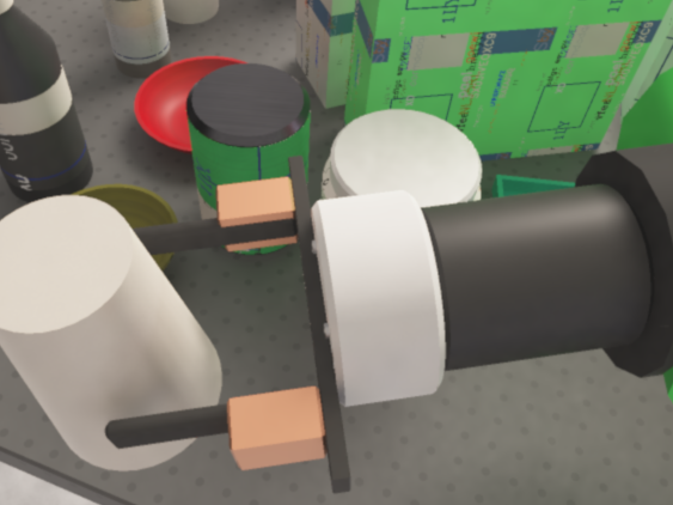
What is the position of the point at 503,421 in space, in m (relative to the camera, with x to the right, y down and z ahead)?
(0.100, 0.101, 0.406)

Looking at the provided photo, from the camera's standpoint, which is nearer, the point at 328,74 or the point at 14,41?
the point at 14,41

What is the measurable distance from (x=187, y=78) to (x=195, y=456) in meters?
0.314

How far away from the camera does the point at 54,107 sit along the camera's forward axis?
1.421 ft

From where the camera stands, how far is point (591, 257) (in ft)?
0.730

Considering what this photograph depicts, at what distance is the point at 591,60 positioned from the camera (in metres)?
0.475

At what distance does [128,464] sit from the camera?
0.261 metres

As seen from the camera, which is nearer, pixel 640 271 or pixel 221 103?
pixel 640 271

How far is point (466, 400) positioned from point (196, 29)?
16.36 inches

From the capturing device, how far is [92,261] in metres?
0.201

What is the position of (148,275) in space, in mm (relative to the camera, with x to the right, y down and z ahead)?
(-59, 7, 214)

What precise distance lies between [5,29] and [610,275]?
0.355 m

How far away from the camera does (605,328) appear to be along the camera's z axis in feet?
0.754

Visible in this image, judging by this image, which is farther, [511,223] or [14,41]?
[14,41]

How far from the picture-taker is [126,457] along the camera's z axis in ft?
0.839

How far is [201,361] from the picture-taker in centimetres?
25.9

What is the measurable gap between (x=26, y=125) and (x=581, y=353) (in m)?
0.381

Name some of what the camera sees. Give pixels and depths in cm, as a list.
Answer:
- cup (91, 326): 19.4 cm
- can (245, 131): 38.5 cm
- bottle (18, 91): 40.8 cm
